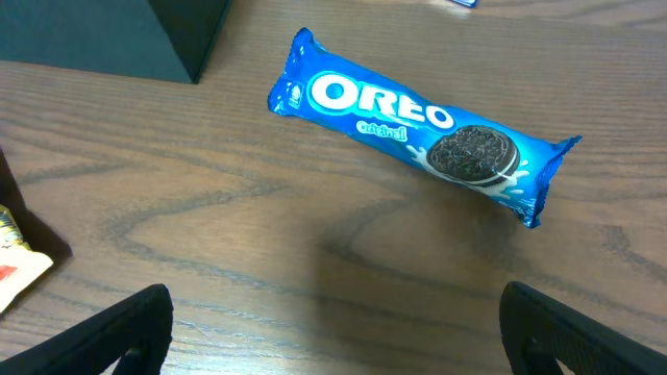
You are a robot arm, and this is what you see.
Query: Can you tell me how I should move the hand, sideways, vertically and forward or back, to get to the blue Oreo pack at 480,155 in inches?
Result: right by 3.2 in, then up by 0.4 in, then forward by 4.1 in
Query: My fingers vs the yellow packet at 24,264: how far apart, left to right in inches?
Result: left by 6.7 in
Query: how far away is the yellow packet at 24,264 from the camera in this shot
In inches, please.
Result: 7.3 in
